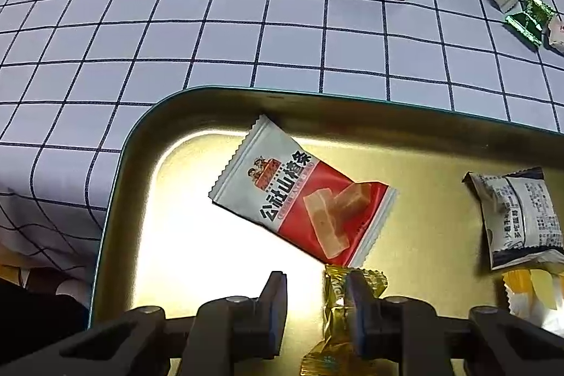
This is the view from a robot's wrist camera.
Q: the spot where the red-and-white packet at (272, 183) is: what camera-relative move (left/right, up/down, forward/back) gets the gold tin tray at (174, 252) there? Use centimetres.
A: right by 4.6, up by 3.3, forward by 0.7
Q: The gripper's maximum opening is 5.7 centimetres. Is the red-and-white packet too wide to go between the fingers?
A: no
